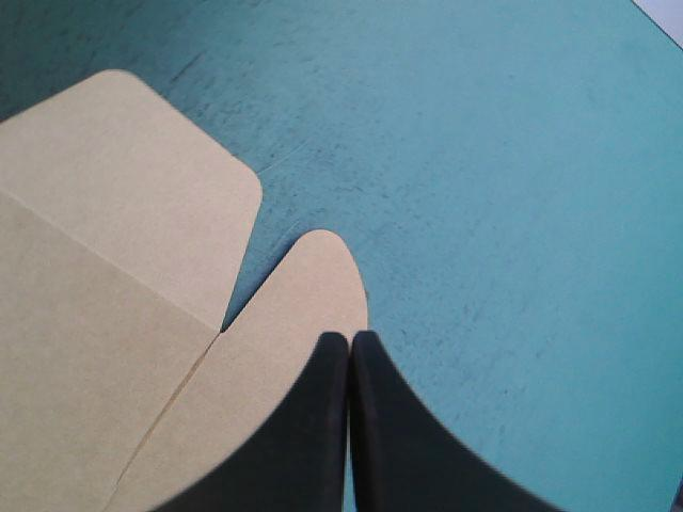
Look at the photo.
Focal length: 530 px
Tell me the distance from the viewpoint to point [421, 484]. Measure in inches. 2.5
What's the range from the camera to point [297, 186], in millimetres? 366
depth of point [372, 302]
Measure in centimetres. 37.8
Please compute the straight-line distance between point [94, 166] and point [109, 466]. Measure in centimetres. 18.1
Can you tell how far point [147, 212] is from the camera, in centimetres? 33.4
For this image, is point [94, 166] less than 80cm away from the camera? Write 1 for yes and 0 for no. 1
